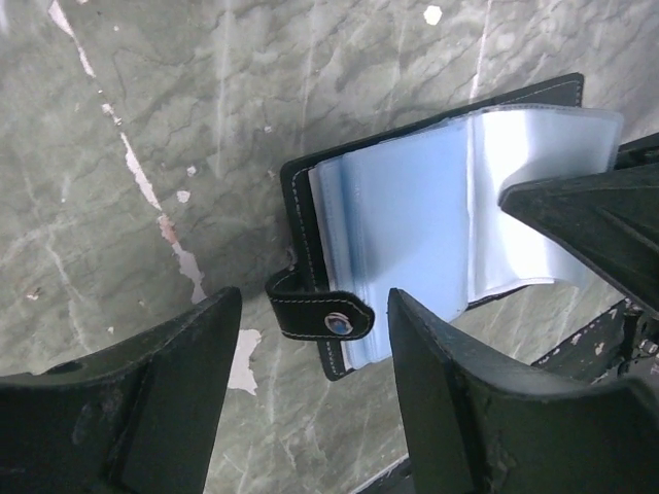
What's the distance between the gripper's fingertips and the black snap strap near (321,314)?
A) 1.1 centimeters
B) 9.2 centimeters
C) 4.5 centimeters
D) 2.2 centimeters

D

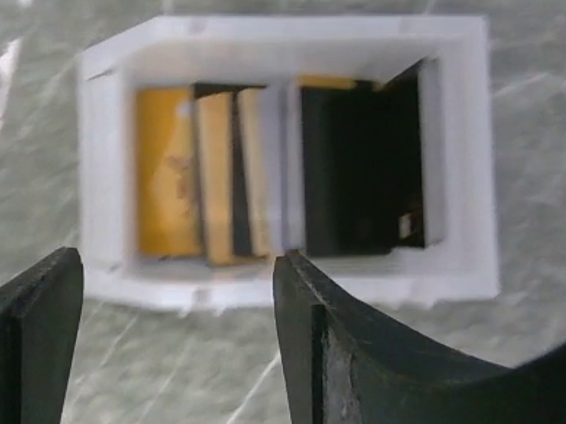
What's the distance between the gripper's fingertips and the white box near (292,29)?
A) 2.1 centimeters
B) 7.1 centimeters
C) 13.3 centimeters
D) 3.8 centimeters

C

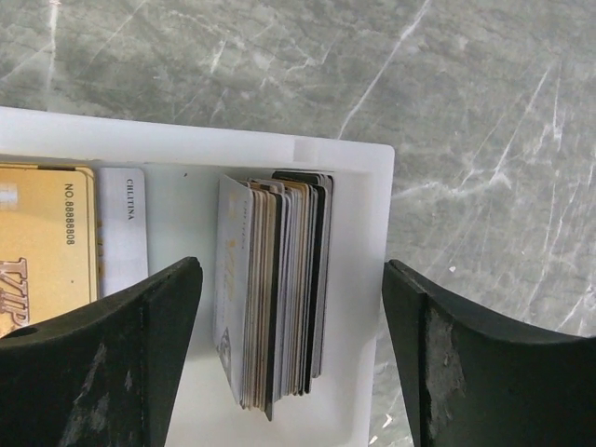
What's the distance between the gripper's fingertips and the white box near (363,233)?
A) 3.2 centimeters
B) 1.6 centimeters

A

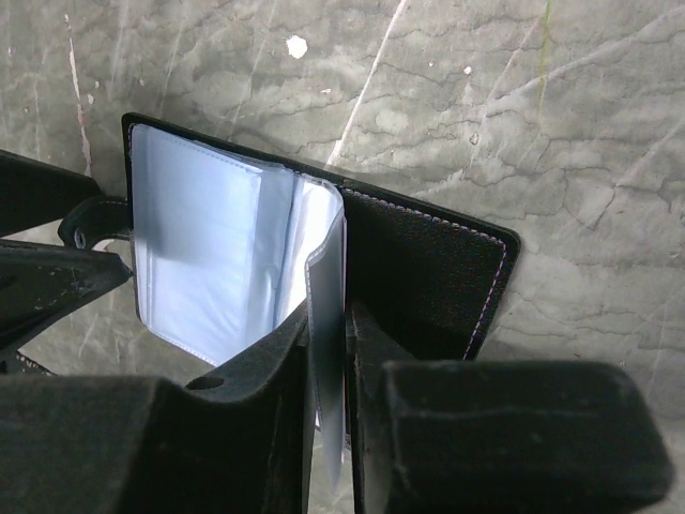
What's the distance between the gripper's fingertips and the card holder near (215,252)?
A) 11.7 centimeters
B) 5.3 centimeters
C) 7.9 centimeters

B

